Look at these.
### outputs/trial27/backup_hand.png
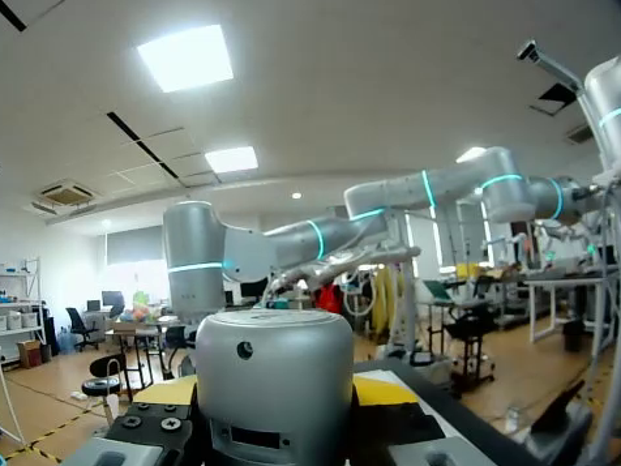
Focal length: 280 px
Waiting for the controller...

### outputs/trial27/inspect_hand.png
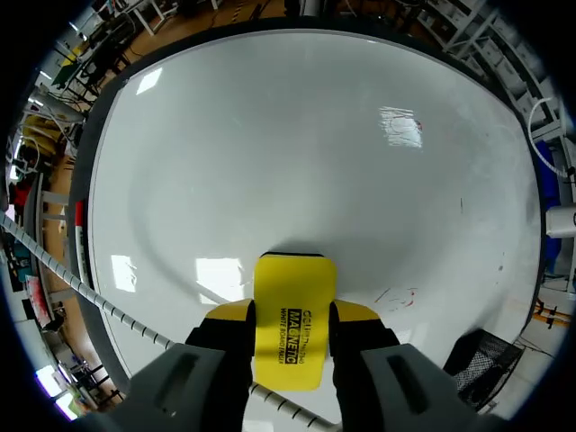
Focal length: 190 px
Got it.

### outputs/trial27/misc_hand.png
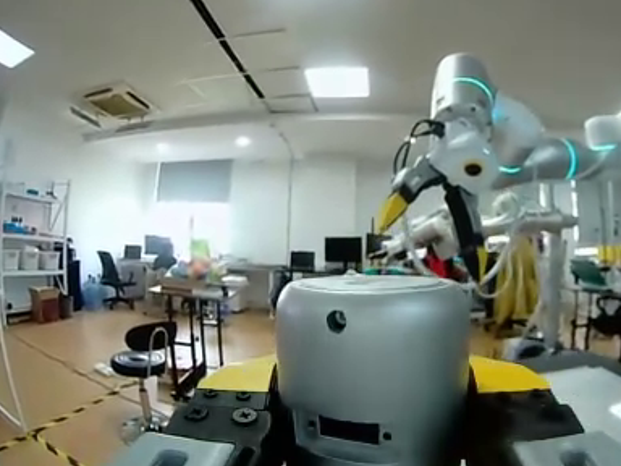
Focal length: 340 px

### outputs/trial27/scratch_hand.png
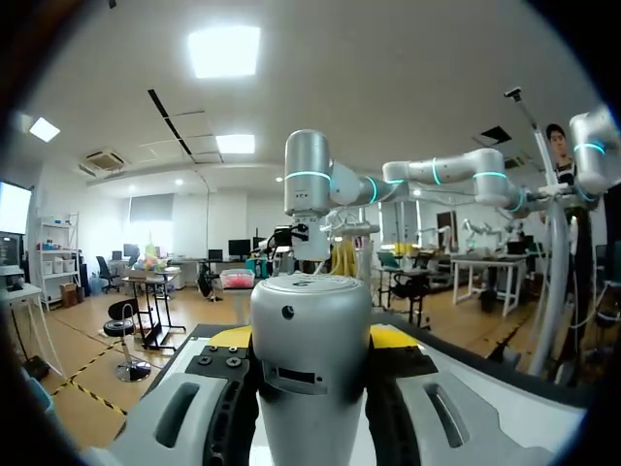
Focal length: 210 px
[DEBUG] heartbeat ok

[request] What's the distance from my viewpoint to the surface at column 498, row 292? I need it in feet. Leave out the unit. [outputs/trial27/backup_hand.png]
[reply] 13.0
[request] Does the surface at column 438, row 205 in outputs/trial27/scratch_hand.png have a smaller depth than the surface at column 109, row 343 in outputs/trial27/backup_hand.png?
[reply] Nope
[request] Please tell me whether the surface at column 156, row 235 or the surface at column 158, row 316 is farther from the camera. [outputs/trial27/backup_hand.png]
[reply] surface at column 156, row 235
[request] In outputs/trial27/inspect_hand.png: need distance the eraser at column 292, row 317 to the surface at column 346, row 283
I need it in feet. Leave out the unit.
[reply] 0.2
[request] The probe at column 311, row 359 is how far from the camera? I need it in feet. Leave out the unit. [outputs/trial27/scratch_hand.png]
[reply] 0.2
